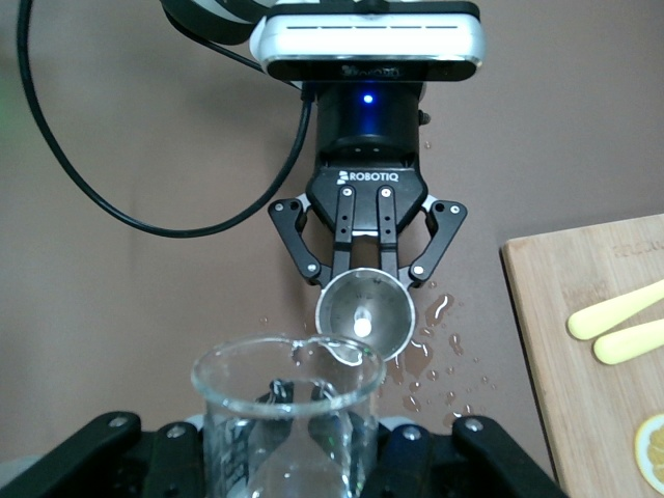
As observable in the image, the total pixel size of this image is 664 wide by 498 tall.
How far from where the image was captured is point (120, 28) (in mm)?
497

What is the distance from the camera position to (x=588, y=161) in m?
0.373

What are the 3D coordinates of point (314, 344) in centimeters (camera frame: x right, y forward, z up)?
(-0.8, 16.2, -3.8)

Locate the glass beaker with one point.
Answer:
(285, 416)

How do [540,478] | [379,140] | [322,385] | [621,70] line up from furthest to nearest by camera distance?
[621,70], [379,140], [322,385], [540,478]

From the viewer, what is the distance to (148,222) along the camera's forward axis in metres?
0.425

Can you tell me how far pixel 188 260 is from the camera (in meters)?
0.407

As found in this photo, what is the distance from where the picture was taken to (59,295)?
16.48 inches

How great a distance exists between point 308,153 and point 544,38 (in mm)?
271

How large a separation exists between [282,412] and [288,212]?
15.8cm

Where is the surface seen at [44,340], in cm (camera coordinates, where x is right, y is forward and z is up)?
(-29.9, 40.9, -9.3)

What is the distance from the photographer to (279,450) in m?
0.104

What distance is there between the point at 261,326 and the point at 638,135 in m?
0.397

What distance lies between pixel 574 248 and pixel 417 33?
24.4 cm

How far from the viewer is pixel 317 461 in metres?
0.104

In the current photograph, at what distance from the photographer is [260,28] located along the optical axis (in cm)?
21.1

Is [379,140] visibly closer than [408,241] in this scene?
Yes

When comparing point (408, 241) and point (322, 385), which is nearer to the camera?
point (322, 385)
